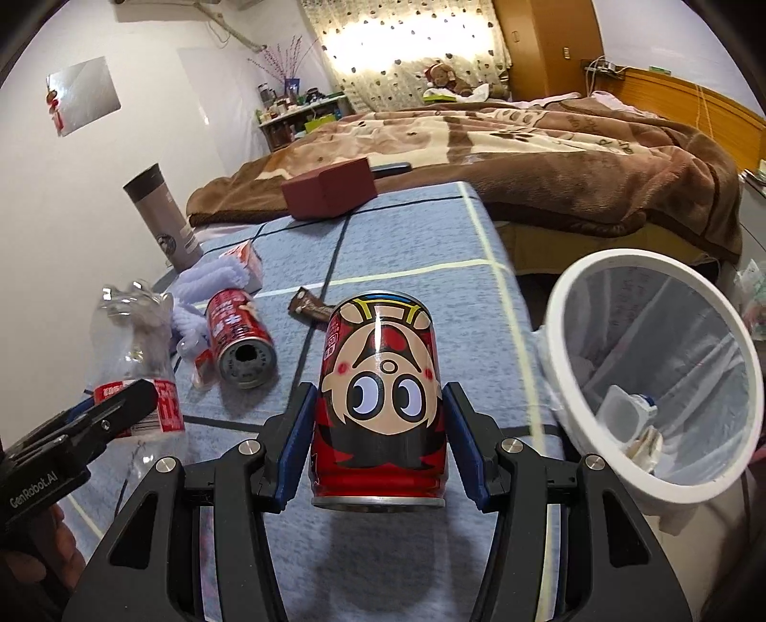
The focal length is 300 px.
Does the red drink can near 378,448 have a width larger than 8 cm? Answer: nope
